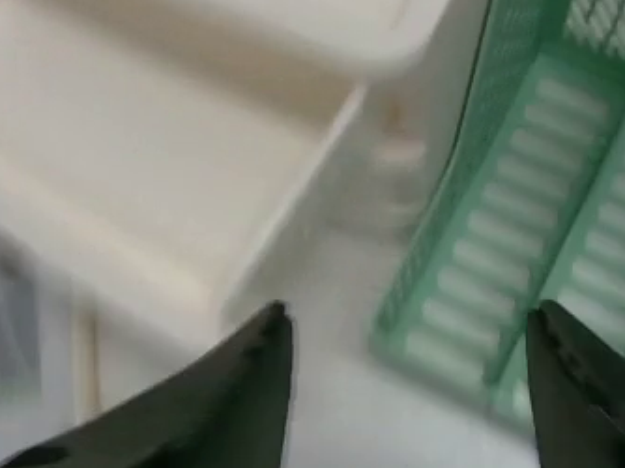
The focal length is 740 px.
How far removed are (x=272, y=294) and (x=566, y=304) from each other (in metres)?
0.198

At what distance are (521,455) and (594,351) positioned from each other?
1.244ft

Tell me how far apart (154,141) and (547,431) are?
11.56 inches

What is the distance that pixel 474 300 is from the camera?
0.487 metres

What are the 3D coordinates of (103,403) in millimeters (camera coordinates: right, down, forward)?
(-134, 110, 507)

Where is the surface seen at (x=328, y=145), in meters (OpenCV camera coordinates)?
(0.007, -0.036, 0.297)

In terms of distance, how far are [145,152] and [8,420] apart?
239mm

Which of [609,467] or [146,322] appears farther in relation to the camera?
[146,322]

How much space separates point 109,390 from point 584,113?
0.377 meters

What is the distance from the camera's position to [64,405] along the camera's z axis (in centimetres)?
51.0

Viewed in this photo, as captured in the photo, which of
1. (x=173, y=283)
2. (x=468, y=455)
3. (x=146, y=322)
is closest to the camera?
(x=146, y=322)

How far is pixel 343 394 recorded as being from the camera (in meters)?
0.485

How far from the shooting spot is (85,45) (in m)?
0.402

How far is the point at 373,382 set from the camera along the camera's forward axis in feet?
1.589

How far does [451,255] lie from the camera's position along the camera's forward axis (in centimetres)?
49.8

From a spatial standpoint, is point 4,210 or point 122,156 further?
point 122,156

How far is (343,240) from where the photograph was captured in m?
0.515

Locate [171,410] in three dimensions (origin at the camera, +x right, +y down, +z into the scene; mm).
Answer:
(-17, 21, 92)

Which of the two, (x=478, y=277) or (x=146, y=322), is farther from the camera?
(x=478, y=277)

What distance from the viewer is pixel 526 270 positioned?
48.7cm

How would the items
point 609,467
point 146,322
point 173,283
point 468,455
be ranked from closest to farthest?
point 609,467
point 146,322
point 173,283
point 468,455

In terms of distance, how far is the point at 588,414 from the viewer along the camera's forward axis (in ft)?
0.302

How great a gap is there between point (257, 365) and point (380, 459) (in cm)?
38.4
